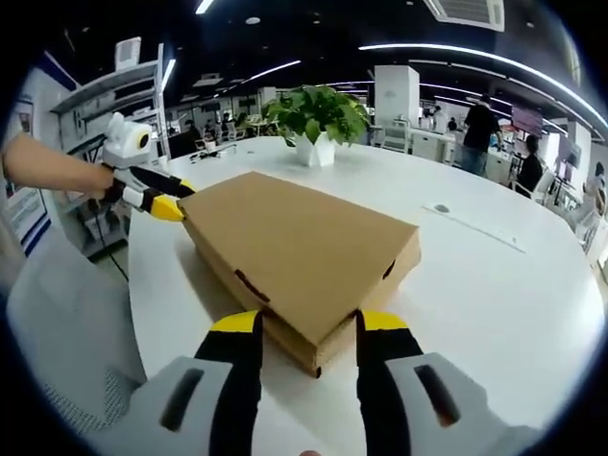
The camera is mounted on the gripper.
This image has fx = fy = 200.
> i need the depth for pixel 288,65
166.3 inches.
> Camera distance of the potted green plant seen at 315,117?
22.1 inches.
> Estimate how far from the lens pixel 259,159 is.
33.6 inches.
